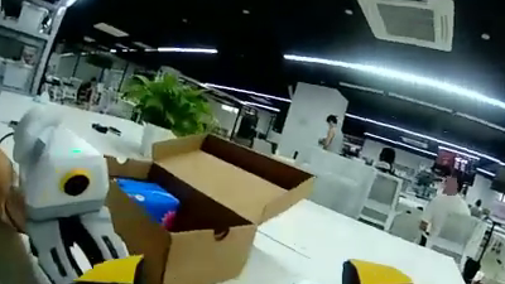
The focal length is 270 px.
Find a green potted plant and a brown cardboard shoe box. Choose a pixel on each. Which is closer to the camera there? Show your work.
Green potted plant: pixel (173, 109), depth ~ 95.2 cm
Brown cardboard shoe box: pixel (230, 187), depth ~ 46.7 cm
Depths: 46.7 < 95.2
Closer to the camera: brown cardboard shoe box
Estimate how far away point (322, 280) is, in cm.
41.1
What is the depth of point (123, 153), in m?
0.905
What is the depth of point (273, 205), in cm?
36.8
